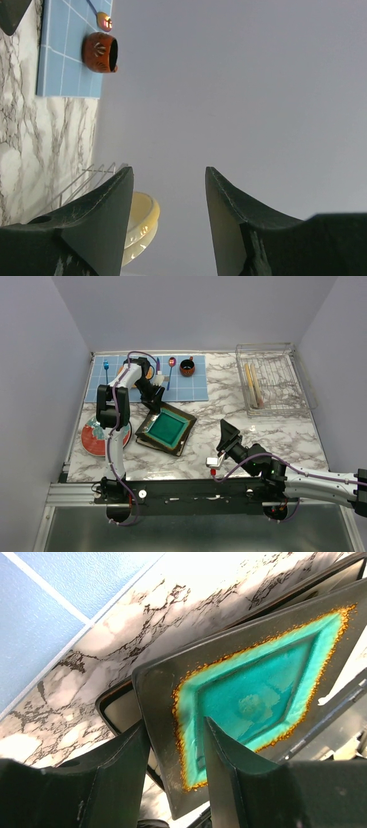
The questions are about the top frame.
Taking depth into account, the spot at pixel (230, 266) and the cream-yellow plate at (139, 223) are 30 cm apart.
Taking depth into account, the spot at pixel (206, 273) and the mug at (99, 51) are 70 cm apart.
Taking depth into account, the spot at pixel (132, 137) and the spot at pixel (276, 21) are 51 cm apart.
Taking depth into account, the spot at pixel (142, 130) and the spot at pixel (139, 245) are 41 cm apart.
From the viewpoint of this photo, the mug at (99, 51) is 49 cm away.
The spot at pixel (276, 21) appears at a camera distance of 66 cm.
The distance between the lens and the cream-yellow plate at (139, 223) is 35 cm.
